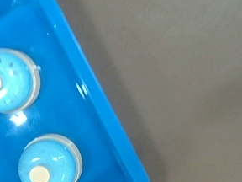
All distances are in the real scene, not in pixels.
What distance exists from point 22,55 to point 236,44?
212 mm

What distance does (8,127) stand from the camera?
1.143ft

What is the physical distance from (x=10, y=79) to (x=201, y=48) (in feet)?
0.61

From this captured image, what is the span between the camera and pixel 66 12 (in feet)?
1.10

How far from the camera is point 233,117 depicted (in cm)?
32.7

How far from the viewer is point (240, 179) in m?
0.33

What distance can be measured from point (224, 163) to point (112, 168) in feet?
0.38

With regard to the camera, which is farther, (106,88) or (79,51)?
(106,88)

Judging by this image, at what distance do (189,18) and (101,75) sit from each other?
0.10m

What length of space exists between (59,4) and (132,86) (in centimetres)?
11.0

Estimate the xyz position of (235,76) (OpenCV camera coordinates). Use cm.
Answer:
(11.3, -1.4, 32.4)

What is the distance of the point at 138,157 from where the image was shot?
339 mm

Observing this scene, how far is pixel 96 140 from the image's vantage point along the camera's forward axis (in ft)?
1.11

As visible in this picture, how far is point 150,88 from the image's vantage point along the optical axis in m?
0.33

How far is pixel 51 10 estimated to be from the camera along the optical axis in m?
0.31

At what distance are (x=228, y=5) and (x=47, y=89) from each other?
0.651 feet

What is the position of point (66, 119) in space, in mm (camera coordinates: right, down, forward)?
(-57, 30, 341)

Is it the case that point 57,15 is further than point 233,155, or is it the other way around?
point 233,155

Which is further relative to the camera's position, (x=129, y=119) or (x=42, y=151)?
(x=129, y=119)

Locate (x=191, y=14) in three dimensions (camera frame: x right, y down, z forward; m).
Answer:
(0.069, -0.074, 0.324)

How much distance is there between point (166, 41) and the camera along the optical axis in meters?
0.33
